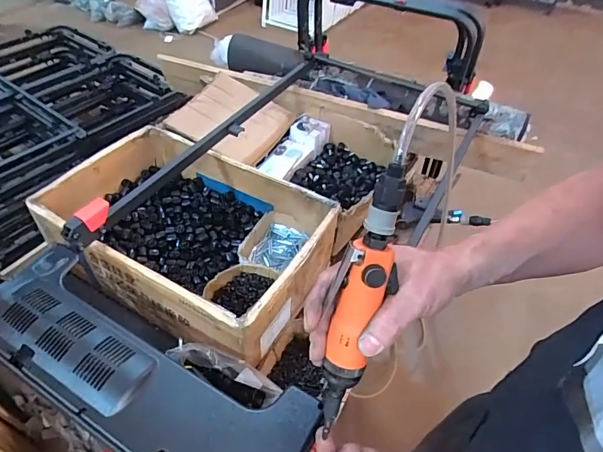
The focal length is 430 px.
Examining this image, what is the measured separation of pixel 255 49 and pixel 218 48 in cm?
14.3

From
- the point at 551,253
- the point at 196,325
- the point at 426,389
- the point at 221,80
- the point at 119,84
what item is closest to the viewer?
the point at 551,253

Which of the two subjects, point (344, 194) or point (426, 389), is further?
point (426, 389)

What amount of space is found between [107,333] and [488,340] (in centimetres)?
142.3

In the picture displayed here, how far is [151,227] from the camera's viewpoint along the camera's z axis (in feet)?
3.117

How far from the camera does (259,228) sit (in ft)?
3.086

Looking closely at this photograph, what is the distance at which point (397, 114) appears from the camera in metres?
1.107

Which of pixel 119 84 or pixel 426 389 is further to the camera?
pixel 119 84

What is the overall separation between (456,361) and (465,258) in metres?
1.310

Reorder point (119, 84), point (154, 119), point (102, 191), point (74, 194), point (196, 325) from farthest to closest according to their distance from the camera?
point (119, 84) > point (154, 119) > point (102, 191) > point (74, 194) > point (196, 325)

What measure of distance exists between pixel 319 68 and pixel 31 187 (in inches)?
43.13

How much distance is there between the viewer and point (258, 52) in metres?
1.336

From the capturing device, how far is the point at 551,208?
0.438 meters

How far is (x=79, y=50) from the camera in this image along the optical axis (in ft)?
7.881

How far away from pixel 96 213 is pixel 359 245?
512mm

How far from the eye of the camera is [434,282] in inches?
14.94

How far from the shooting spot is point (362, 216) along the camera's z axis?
93.7 centimetres

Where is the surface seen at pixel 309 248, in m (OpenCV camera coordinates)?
(0.014, 0.040, 0.774)

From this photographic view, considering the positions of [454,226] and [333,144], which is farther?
[333,144]

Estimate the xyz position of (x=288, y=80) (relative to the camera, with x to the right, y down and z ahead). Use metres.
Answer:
(-0.035, -0.375, 1.105)

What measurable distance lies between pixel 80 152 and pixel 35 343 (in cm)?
125.4

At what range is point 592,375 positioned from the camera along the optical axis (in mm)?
325

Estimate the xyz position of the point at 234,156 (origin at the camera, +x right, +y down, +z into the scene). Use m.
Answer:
(-0.174, -0.182, 1.105)
